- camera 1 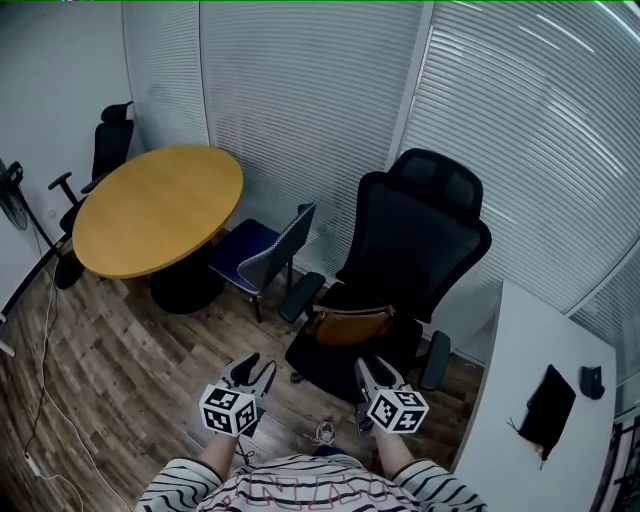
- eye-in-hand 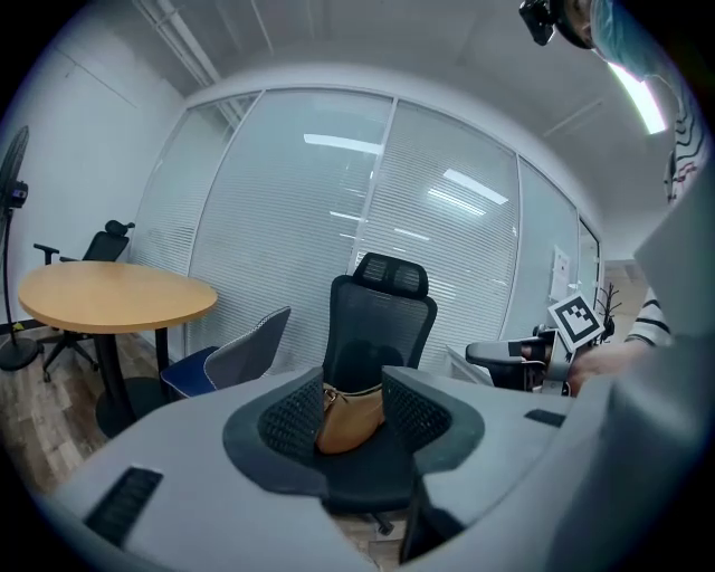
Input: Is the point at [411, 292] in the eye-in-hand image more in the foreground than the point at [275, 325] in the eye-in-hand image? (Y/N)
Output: N
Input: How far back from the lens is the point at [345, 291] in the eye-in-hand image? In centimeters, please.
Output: 79.2
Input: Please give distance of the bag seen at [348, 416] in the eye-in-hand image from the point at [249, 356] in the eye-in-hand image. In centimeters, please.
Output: 35.5
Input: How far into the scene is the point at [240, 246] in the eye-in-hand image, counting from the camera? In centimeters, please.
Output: 89.3
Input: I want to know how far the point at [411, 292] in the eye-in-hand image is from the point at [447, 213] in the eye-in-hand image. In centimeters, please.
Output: 56.0
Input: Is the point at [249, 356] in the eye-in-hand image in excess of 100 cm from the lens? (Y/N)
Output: N
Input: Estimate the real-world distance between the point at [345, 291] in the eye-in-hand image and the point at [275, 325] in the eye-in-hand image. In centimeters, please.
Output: 34.7
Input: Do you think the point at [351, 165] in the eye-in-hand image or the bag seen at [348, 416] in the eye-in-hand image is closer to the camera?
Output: bag seen at [348, 416] in the eye-in-hand image
